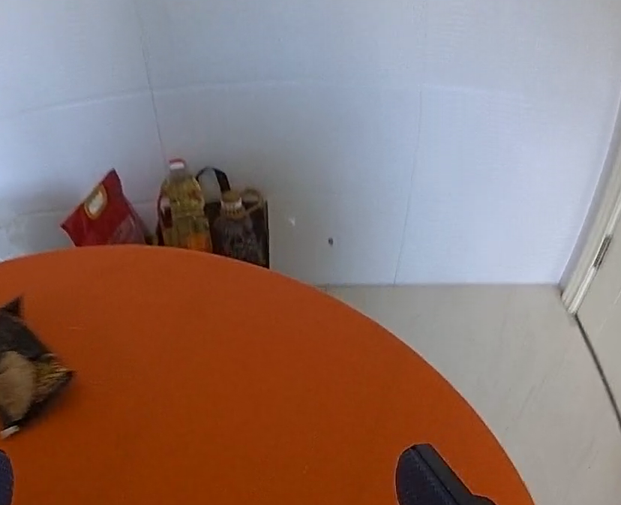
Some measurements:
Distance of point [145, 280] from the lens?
Roughly 30.5 centimetres
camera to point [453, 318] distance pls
Roughly 128.5 centimetres
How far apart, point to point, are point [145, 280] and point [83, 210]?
Roughly 75.9 centimetres
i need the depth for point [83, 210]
Roughly 94.7 centimetres
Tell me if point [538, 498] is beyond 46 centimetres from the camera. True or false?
True
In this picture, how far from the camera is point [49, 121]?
Roughly 96.8 centimetres
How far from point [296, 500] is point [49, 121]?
Roughly 108.4 centimetres
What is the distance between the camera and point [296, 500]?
Roughly 19.4 centimetres
